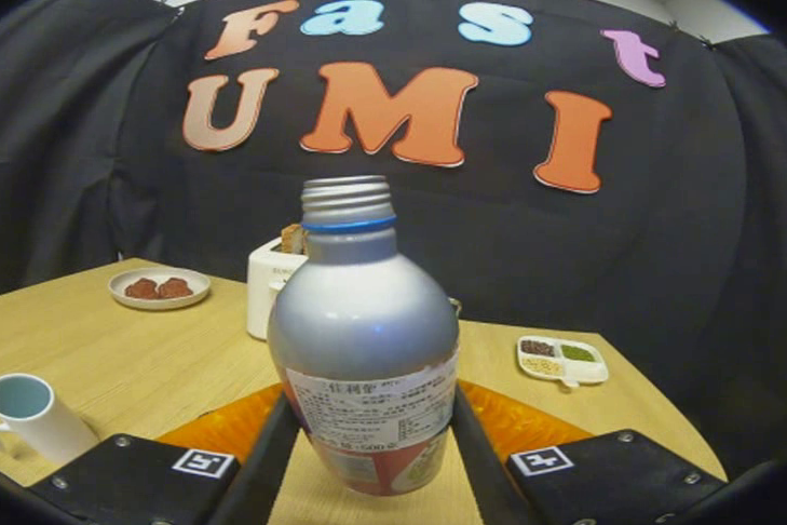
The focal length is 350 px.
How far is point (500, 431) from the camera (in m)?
0.099
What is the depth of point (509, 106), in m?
0.673
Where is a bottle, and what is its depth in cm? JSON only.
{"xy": [362, 317], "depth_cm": 9.8}
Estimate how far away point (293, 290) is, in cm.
11.0
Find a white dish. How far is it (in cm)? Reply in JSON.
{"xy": [550, 367], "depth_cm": 50.2}
